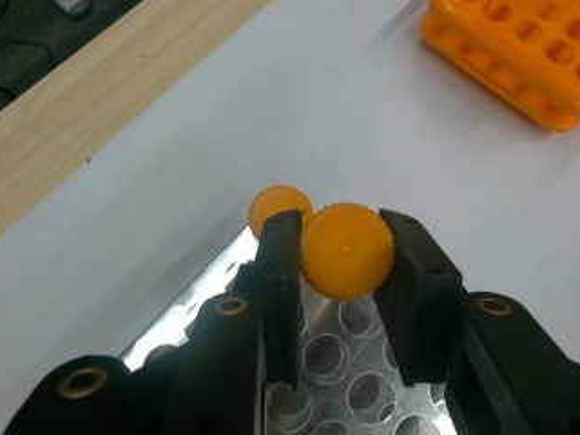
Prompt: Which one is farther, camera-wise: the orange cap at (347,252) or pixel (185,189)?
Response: pixel (185,189)

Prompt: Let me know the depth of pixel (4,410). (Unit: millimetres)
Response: 224

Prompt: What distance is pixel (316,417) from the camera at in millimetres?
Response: 153

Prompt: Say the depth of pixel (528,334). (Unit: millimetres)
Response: 63

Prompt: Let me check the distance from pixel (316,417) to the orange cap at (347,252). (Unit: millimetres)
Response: 96

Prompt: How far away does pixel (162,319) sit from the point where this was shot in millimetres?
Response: 233

